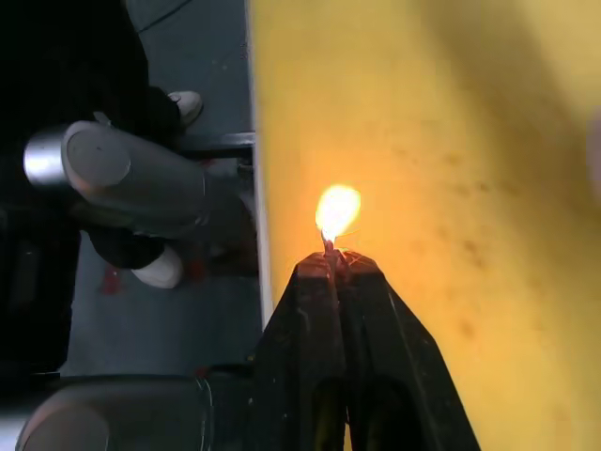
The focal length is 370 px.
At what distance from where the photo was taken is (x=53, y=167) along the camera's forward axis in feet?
1.062

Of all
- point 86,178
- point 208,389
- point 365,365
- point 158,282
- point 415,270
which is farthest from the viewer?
point 158,282

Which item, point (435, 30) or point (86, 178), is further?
point (86, 178)

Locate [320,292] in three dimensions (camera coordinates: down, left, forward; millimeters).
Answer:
(13, -4, 73)

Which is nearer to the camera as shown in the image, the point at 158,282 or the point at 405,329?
the point at 405,329

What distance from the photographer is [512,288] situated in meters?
0.166

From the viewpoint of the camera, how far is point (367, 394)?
0.202 ft

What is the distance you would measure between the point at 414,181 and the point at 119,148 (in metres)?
0.304

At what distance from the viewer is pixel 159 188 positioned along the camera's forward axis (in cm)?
41.1

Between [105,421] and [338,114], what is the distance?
0.295m

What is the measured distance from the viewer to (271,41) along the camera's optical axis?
215 millimetres

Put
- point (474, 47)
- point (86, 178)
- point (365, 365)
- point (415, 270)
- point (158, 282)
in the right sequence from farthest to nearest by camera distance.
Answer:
point (158, 282) → point (86, 178) → point (474, 47) → point (415, 270) → point (365, 365)

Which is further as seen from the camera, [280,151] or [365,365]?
[280,151]

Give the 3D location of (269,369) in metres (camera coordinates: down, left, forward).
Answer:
(0.024, 0.005, 0.061)

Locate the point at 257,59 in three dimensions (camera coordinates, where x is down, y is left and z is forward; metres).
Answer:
(-0.095, 0.024, 0.210)

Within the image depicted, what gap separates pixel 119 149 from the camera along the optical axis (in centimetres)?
36.6

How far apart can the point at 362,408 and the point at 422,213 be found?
0.129m

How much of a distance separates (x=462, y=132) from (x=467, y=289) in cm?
8.3

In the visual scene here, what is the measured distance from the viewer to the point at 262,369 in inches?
2.43

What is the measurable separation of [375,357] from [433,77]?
0.188 metres

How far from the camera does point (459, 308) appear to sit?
163 mm

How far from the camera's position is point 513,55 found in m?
0.212

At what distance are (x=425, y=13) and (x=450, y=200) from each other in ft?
0.408
